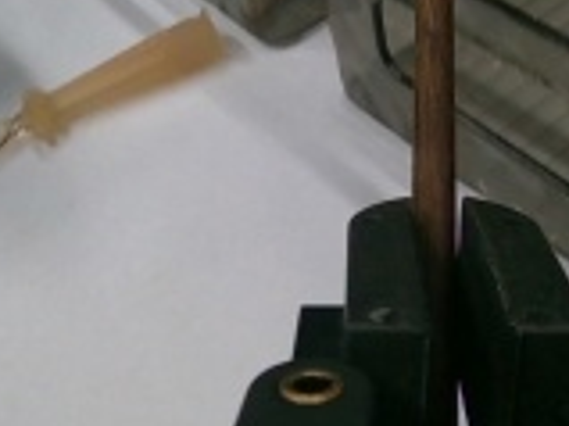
(1) the depth at pixel (391, 313), in centimetres? Digits only.
Solution: 7.4
(2) Who's closer to the camera, pixel (109, 66) or pixel (535, 180)?
Solution: pixel (535, 180)
(3) I'd like to know the distance between pixel (535, 180) and pixel (80, 273). [centimetres] Digits only.
Solution: 14.5
(4) Is pixel (26, 48) or pixel (80, 273) the nearer one?
Solution: pixel (80, 273)
(5) Guess how far pixel (159, 341) is from the lens. [centimetres] Digits only.
Solution: 23.3
(6) Guess how far pixel (30, 391) is from the lens. [centimetres] Digits only.
Solution: 23.3
